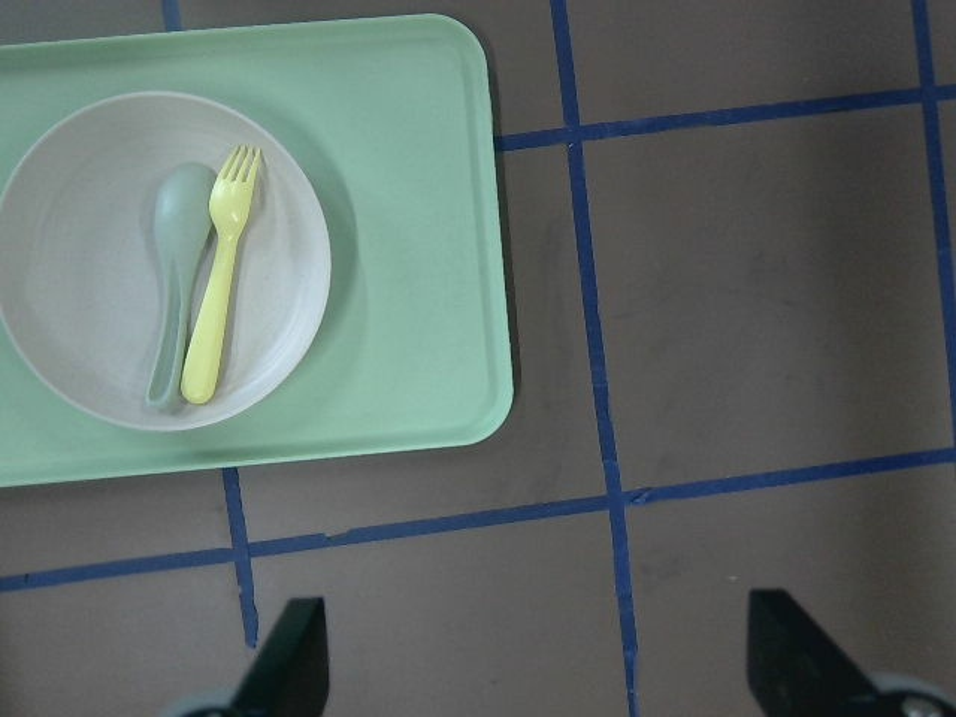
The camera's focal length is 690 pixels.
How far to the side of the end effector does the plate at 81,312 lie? left 10.4 in
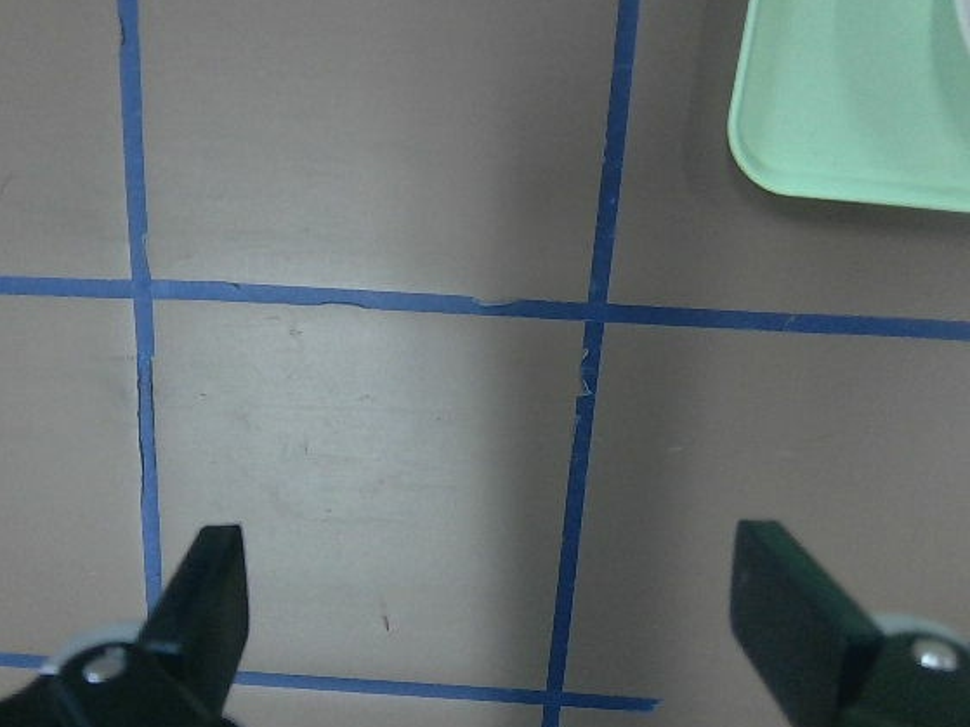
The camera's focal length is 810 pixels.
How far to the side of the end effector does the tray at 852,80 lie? right 7.3 in
